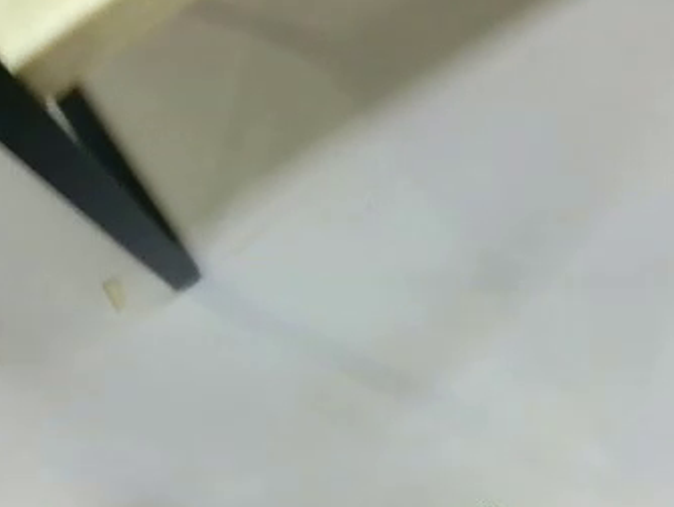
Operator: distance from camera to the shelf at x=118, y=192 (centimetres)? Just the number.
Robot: 16.4
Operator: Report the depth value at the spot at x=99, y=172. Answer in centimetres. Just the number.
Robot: 15.0
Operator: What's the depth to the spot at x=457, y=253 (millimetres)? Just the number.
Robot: 264
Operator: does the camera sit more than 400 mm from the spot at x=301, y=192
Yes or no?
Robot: No
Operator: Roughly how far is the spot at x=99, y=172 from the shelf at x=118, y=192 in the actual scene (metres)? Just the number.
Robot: 0.014
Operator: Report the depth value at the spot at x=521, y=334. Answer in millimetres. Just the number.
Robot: 257
